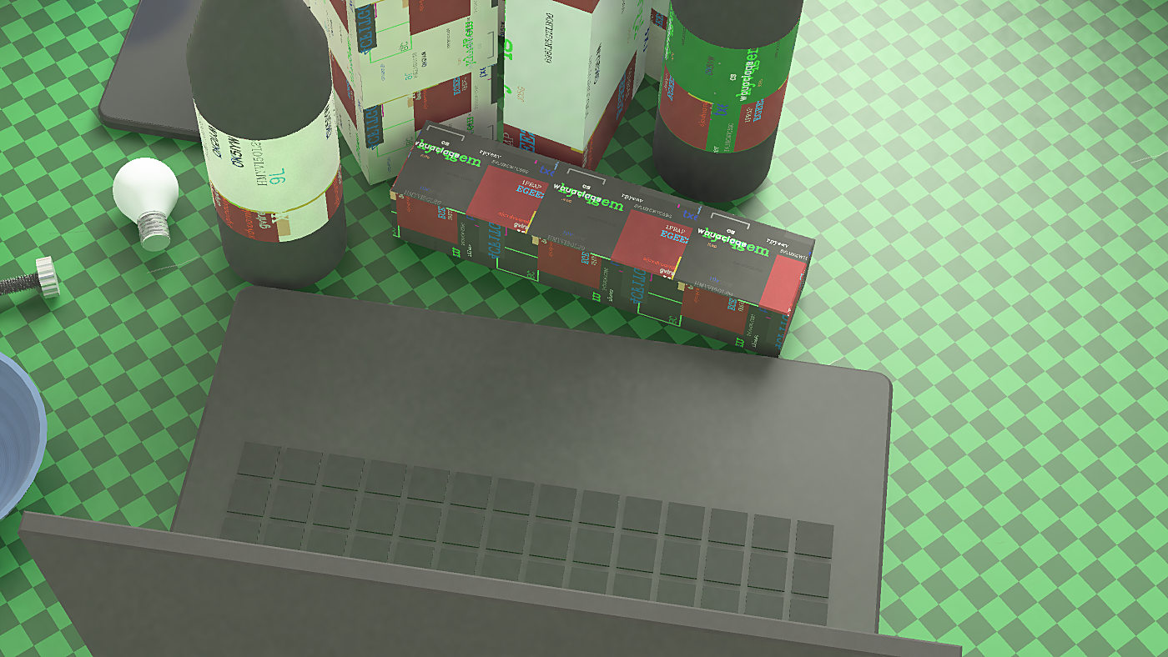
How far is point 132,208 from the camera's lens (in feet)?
3.026

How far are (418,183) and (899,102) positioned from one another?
0.261 meters

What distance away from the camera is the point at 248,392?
0.882m

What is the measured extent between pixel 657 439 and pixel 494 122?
193 mm

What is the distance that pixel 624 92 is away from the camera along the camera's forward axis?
973 millimetres

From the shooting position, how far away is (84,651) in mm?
824

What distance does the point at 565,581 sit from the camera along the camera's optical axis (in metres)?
0.838

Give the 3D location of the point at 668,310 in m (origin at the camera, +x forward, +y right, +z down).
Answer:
(0.915, 0.040, -0.008)

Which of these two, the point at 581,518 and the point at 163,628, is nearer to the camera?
the point at 163,628

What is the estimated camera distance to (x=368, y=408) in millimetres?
880

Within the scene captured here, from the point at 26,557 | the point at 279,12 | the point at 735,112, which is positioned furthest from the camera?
the point at 735,112

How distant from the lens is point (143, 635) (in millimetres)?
715

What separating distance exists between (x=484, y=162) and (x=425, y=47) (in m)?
0.063

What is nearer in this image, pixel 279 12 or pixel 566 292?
pixel 279 12

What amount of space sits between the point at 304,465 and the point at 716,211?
22.5cm

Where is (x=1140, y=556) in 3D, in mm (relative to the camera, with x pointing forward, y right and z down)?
(869, 248, 102)

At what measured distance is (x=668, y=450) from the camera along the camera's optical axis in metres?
0.875
